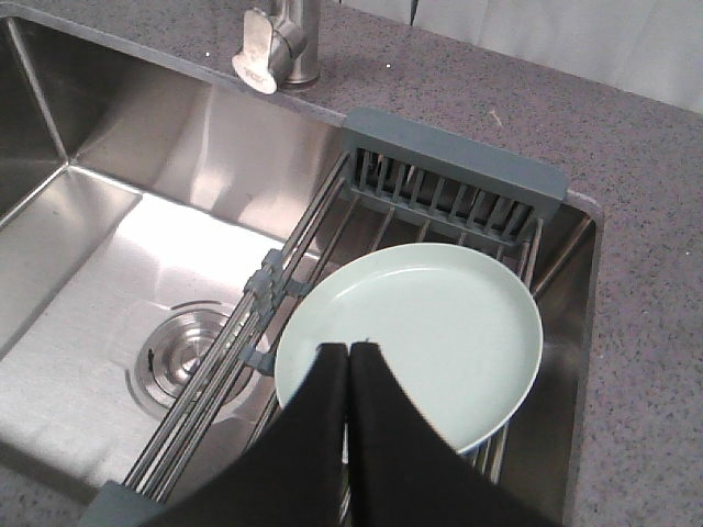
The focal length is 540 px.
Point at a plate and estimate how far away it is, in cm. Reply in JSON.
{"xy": [453, 321], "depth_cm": 39.7}
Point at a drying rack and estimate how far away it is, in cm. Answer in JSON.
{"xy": [433, 183], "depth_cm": 48.8}
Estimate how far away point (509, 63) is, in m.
0.56
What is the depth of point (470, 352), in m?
0.37
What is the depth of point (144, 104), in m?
0.56
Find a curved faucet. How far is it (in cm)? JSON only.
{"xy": [277, 55], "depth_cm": 42.3}
